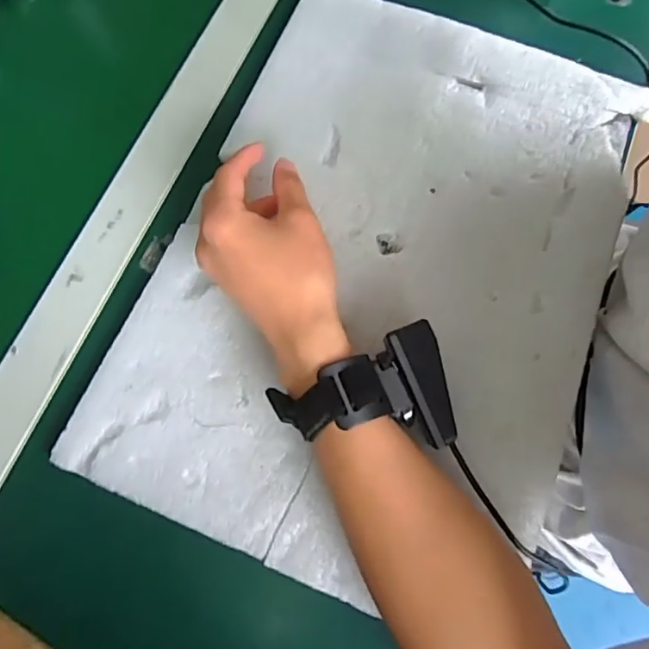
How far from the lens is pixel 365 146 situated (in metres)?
0.386

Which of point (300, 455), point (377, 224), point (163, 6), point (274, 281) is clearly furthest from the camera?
point (163, 6)

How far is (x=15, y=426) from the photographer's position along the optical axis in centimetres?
34.7

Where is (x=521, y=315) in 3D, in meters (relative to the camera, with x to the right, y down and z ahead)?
(0.129, -0.007, 0.349)

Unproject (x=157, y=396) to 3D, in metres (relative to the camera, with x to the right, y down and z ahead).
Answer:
(-0.101, 0.043, 0.339)

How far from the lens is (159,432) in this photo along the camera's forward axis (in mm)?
334

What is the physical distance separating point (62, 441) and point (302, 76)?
0.300m

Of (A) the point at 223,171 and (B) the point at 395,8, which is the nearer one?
(A) the point at 223,171

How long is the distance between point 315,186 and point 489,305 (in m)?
0.145

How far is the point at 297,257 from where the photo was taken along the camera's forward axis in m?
0.302

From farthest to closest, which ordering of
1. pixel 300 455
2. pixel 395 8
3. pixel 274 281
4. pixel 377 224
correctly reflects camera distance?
1. pixel 395 8
2. pixel 377 224
3. pixel 300 455
4. pixel 274 281

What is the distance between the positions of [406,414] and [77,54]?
18.68 inches

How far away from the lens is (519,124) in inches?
15.22

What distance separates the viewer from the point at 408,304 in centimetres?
35.6

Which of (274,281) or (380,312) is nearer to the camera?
(274,281)

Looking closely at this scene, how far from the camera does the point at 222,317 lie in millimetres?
355

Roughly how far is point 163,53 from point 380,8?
262mm

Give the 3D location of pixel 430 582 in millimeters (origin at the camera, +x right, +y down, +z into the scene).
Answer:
(50, 120, 258)

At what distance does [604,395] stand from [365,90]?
0.269 metres

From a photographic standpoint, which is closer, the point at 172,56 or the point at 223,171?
the point at 223,171

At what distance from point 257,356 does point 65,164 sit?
1.244 feet

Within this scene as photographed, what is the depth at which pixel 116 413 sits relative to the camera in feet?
1.105

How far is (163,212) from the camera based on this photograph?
1.257 feet
